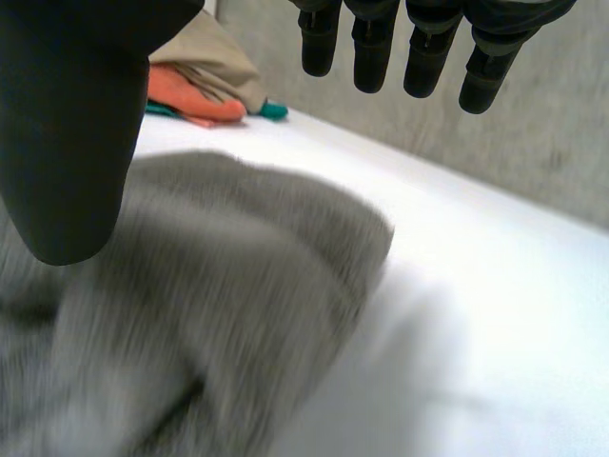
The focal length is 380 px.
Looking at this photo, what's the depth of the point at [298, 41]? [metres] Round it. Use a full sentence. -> Relative to the camera, the point at [298, 41] sits at a depth of 0.80 m.
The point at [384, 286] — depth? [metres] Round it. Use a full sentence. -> Relative to the camera, the point at [384, 286] sits at a depth of 0.27 m.
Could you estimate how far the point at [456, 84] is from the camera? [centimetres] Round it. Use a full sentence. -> The camera sees the point at [456, 84] at a depth of 62 cm.
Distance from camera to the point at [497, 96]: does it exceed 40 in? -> no
